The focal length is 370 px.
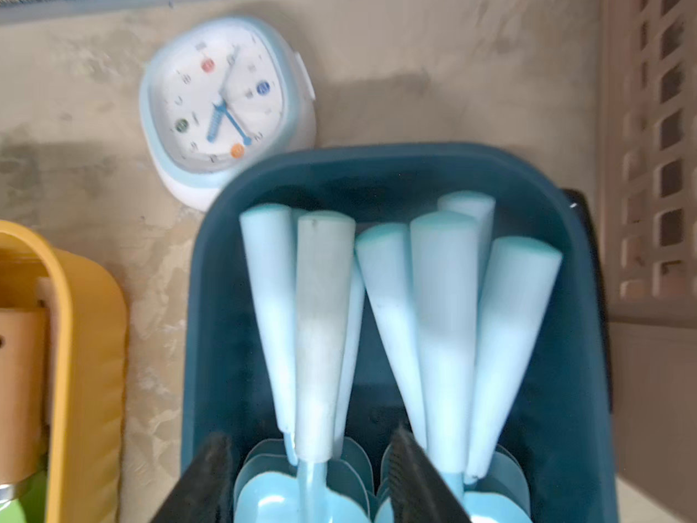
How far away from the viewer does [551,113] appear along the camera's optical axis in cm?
23.3

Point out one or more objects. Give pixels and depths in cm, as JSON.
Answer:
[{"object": "dark blue plastic bin", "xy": [579, 382], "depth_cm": 15.7}]

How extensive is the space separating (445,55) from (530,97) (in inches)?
2.21

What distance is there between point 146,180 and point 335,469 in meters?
0.199

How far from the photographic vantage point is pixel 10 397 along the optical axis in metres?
0.170

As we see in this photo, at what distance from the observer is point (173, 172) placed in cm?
19.7

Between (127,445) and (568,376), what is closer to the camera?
(568,376)

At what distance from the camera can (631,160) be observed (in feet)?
0.669

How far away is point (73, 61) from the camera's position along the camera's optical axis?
0.801 feet

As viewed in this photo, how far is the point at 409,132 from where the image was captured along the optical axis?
0.766 feet

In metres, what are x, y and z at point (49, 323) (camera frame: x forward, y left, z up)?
(0.190, 0.167, -0.032)

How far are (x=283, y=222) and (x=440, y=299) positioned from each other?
7.4 centimetres

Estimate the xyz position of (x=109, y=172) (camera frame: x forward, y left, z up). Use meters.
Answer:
(0.234, 0.163, 0.057)

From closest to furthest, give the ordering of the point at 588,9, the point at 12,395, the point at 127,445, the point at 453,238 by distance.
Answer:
the point at 453,238 < the point at 12,395 < the point at 127,445 < the point at 588,9

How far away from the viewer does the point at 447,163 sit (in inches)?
6.60

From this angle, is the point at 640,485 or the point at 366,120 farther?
the point at 366,120

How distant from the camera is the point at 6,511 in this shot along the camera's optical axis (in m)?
0.169

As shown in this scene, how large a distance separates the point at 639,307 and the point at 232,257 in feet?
0.633
